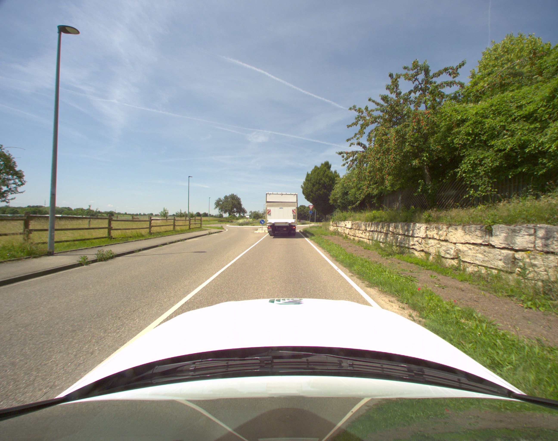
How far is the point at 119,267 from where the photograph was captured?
6412 millimetres

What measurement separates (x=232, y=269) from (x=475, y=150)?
28.1ft

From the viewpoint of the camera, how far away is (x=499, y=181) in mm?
6533

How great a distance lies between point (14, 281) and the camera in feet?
16.2

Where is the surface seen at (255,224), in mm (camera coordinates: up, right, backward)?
(-1022, -5806, -44660)

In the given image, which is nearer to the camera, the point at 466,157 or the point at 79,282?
the point at 79,282

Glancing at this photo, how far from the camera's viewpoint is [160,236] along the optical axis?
15.3m

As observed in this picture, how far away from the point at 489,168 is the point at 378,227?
5316 millimetres

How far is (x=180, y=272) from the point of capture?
5.87m

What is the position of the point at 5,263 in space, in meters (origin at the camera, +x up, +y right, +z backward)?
(-1.27, -7.95, -5.99)

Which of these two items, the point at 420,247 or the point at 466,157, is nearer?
the point at 466,157

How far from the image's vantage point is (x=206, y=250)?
10.2 m

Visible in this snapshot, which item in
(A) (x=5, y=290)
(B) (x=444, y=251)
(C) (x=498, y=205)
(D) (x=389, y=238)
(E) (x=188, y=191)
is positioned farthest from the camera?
(E) (x=188, y=191)

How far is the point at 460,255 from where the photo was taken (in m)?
5.93

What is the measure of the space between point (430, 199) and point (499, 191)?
1.97 meters

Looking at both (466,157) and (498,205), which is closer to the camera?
(498,205)

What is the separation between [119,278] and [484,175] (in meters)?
10.8

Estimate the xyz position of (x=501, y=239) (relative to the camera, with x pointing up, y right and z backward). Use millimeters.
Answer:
(-467, 5052, -4831)

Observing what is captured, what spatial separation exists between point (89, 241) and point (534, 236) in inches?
618

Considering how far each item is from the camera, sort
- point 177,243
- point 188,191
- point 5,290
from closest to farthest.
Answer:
point 5,290
point 177,243
point 188,191

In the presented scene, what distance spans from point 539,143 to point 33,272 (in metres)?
13.4

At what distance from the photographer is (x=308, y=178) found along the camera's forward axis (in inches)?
1330

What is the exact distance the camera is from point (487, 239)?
17.0 ft
